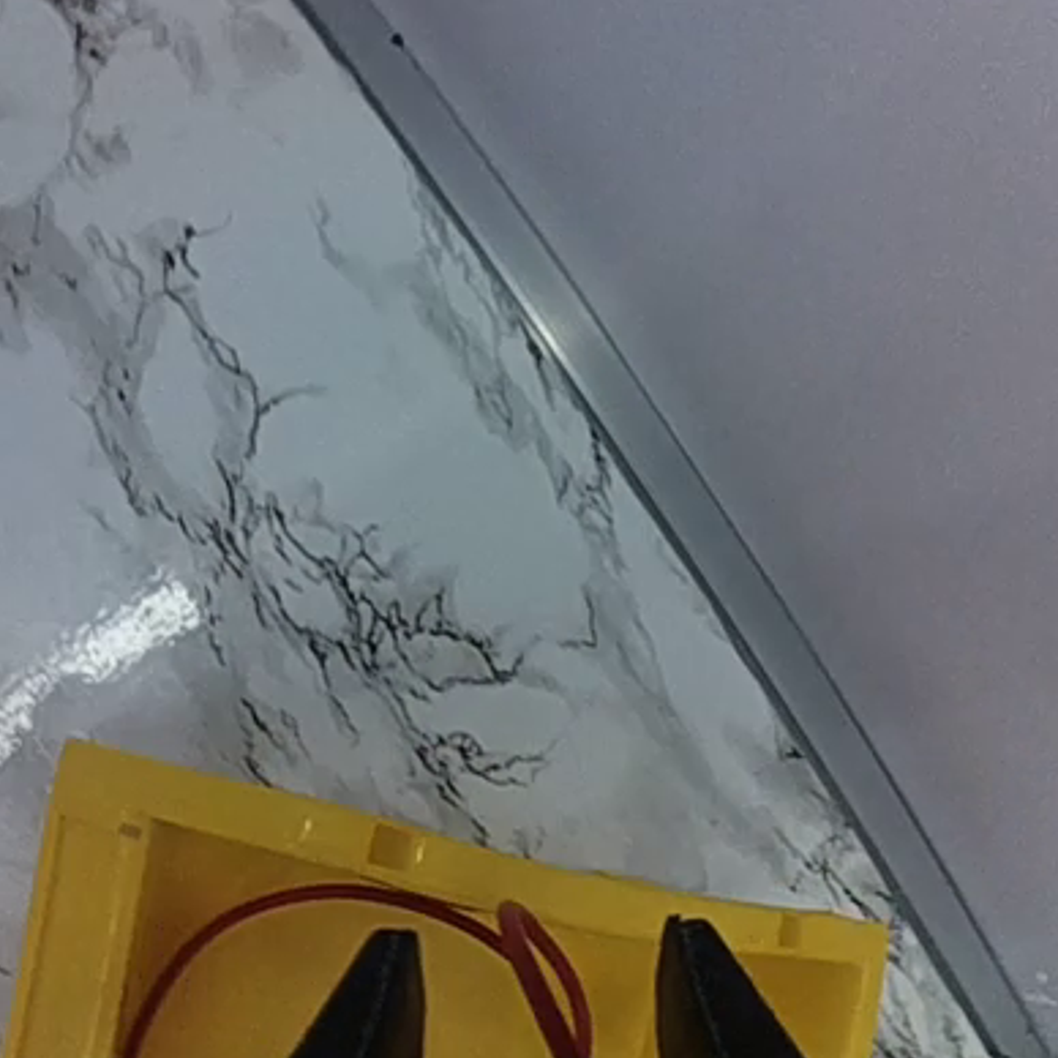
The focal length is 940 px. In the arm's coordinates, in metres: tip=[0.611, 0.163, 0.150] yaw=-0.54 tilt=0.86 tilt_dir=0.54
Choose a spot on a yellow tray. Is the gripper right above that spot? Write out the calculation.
Yellow tray: pixel (194, 865)
Going straight down, the gripper lands at: (373, 898)
Offset right in the picture ≈ -0.018 m
Offset up in the picture ≈ -0.004 m
Picture right, in the arm's axes = (cos(yaw), sin(yaw)) = (cos(-0.54), sin(-0.54)) = (0.858, -0.514)
Picture up, in the arm's axes = (-sin(yaw), cos(yaw)) = (0.514, 0.858)
Move = offset right * picture right + offset up * picture up = -0.018 * (0.858, -0.514) + (-0.004) * (0.514, 0.858) = (-0.017, 0.006) m
Target = tip + move = (0.611, 0.163) + (-0.017, 0.006) = (0.594, 0.169) m
Length of the move = sqrt((-0.017)^2 + 0.006^2) = 0.018 m
Lined up (within 0.02 m)? 0.018 < 0.02, so yes
